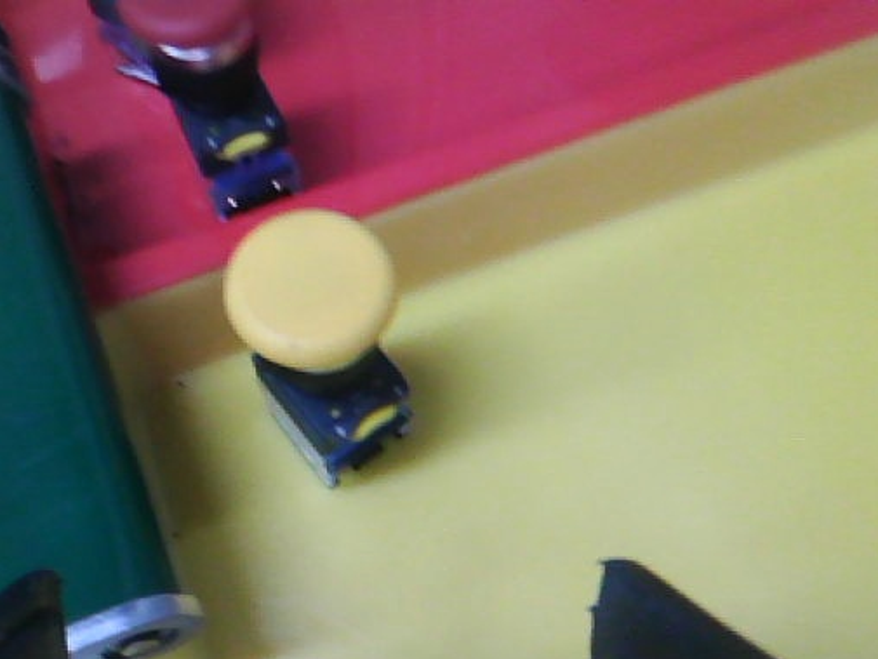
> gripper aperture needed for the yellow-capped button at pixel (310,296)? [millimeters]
About 38 millimeters.
